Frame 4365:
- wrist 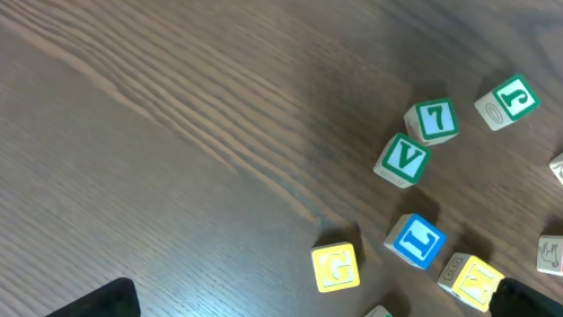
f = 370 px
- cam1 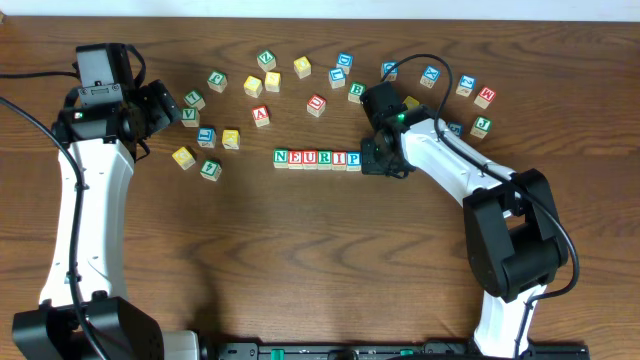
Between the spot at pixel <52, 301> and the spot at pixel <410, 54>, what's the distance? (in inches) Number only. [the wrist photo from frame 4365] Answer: 13.9
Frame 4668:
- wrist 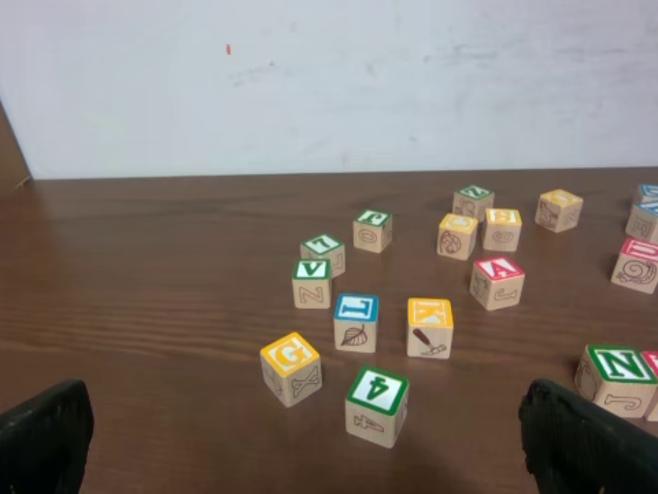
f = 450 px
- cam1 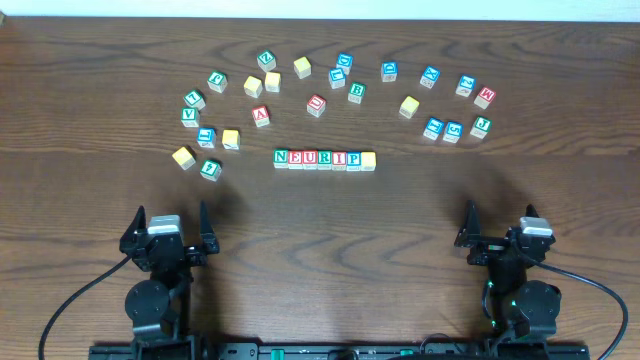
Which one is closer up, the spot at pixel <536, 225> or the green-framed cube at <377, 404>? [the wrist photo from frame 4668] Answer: green-framed cube at <377, 404>
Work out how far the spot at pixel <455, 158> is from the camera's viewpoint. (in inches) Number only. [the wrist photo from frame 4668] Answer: 23.7
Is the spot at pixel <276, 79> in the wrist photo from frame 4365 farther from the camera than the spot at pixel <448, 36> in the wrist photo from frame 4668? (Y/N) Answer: N
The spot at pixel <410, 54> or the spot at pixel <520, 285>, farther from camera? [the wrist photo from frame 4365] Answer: spot at pixel <410, 54>
